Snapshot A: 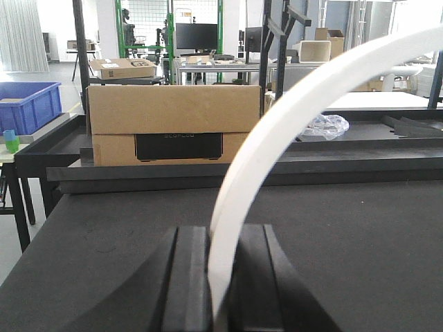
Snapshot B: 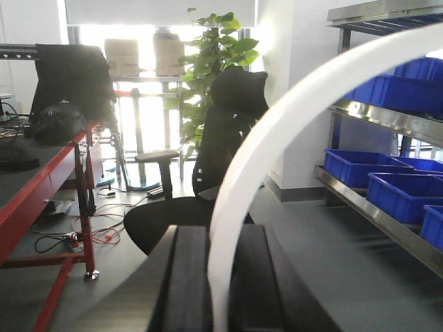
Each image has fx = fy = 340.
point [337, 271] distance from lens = 1.876m
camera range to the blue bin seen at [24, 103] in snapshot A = 1.394m
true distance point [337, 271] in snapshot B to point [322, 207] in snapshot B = 0.748m
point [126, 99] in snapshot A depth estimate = 0.880m
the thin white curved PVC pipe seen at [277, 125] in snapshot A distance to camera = 0.083m
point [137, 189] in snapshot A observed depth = 0.940m
